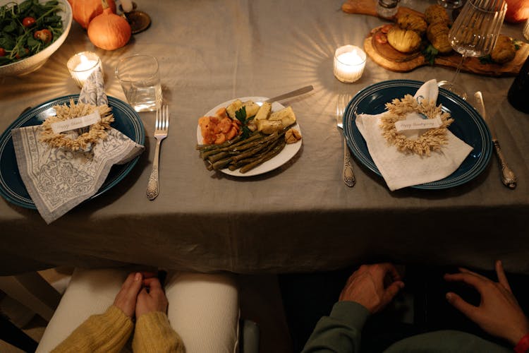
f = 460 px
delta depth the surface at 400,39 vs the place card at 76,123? 16.5 cm
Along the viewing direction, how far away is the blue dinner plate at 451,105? 86.5 cm
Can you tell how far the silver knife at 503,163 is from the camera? 80.0 cm
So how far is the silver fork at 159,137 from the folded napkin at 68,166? 16.6 cm
